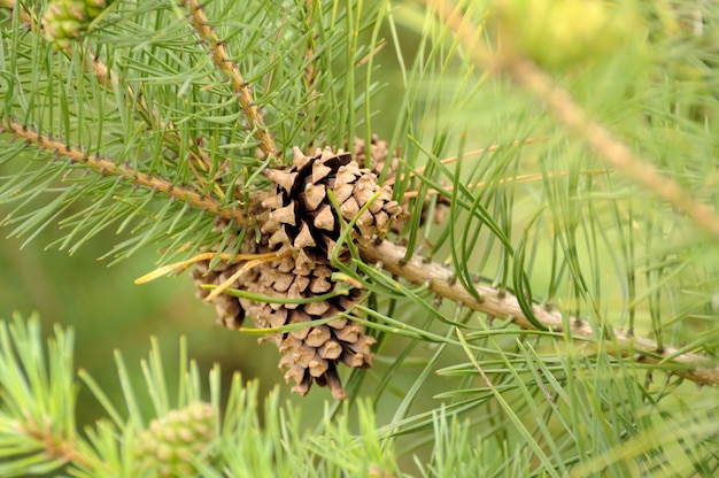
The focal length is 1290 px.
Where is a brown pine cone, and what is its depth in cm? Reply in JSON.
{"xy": [317, 209], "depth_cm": 39.7}
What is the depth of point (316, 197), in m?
0.394
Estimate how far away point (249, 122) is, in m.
0.409
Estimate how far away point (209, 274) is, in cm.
43.6
